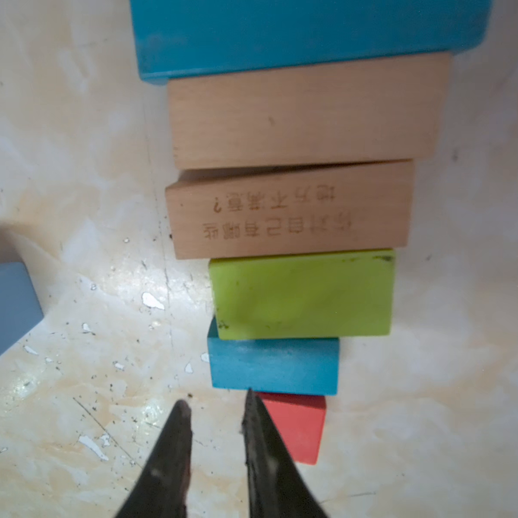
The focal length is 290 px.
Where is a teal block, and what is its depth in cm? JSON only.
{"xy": [291, 365], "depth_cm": 11.3}
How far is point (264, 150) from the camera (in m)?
0.09
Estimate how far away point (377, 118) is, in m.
0.08
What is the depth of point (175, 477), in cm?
6.8
